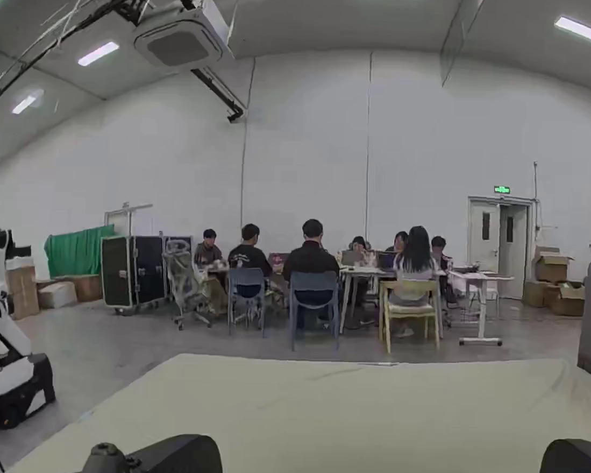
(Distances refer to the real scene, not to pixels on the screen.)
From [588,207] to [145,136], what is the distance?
10680 millimetres

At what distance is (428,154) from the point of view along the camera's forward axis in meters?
5.634

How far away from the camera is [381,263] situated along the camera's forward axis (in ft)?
11.633

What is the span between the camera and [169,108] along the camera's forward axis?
7052mm

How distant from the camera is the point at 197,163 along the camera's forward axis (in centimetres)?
678.3

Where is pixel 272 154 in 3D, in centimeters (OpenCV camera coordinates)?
(-53.2, -171.3, 637.5)

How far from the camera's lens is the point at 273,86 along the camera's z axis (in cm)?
645.7

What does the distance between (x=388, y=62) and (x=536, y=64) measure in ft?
11.120

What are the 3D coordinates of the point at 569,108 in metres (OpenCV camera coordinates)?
(5.981, -3.508, 4.855)

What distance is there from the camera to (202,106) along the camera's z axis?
22.428ft

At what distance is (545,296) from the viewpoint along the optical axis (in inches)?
165.34

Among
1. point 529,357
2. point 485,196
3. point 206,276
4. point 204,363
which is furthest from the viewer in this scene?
point 485,196

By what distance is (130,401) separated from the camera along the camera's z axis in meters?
0.957

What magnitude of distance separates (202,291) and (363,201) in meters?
3.497

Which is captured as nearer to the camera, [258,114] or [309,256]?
[309,256]

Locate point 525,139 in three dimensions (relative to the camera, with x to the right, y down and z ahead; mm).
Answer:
(4691, -2382, 5143)

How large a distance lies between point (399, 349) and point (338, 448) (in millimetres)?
2421

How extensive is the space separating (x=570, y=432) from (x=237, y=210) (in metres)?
6.436

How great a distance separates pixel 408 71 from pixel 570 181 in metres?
4.377

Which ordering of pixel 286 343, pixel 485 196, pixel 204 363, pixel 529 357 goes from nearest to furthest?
1. pixel 204 363
2. pixel 529 357
3. pixel 286 343
4. pixel 485 196

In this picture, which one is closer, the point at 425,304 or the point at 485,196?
the point at 425,304

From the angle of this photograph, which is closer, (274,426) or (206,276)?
(274,426)

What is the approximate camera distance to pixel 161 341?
3358mm
